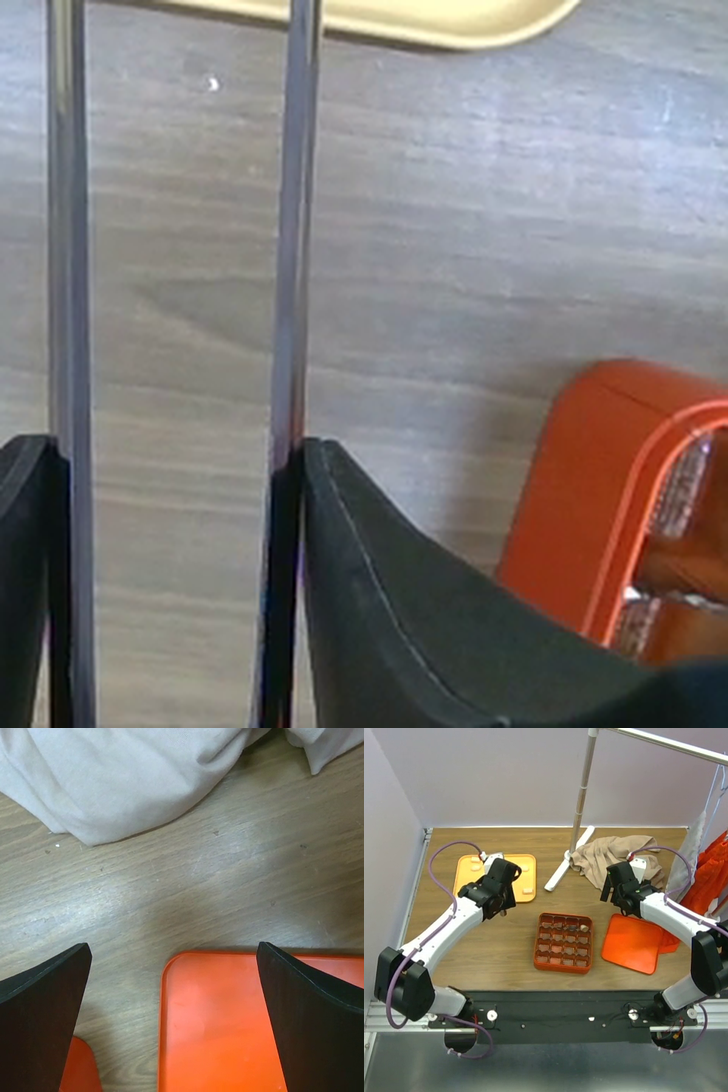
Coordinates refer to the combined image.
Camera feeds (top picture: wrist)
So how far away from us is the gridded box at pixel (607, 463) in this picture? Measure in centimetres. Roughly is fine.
~27 centimetres

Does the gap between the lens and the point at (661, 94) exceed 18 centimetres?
Yes

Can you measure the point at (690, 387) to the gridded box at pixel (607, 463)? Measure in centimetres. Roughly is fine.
~3 centimetres

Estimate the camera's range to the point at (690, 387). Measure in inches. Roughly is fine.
~11 inches

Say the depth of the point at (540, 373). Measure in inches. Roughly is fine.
~12 inches

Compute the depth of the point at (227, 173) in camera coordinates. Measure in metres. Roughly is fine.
~0.27 metres

